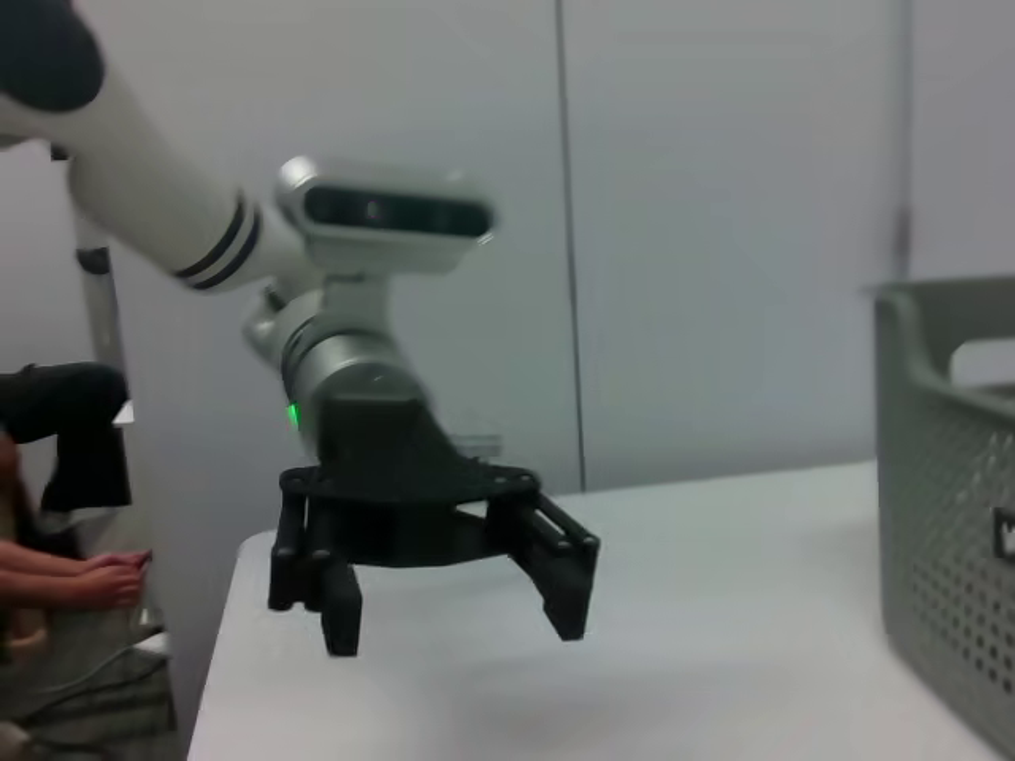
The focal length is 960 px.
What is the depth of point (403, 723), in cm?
48.2
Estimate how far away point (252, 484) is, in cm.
87.9
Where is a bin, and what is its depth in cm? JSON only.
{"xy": [952, 525], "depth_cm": 44.1}
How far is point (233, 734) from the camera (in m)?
0.480
